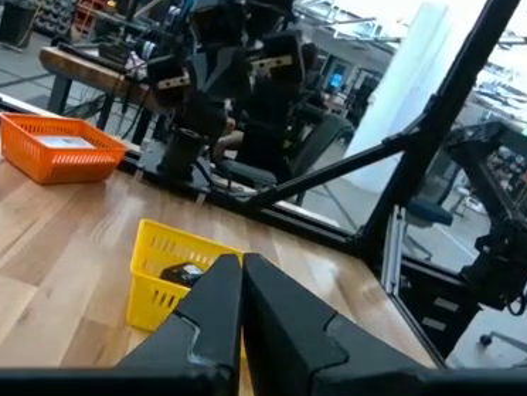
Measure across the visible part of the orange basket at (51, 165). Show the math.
Actual size ≈ 16.2 cm
Edge pixels: (1, 146), (120, 157)
Size in the image = √((120 - 1)² + (157 - 146)²) = 120 px
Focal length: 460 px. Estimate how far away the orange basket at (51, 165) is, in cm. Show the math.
Depth = focal length × actual size / size in the image = 460 × 16.2 / 120 = 62.1 cm
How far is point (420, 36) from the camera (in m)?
4.108
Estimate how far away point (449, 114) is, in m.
0.748
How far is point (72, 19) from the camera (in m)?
4.102
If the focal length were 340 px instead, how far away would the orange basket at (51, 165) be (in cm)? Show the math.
Depth = focal length × actual size / size in the image = 340 × 16.2 / 120 = 45.9 cm
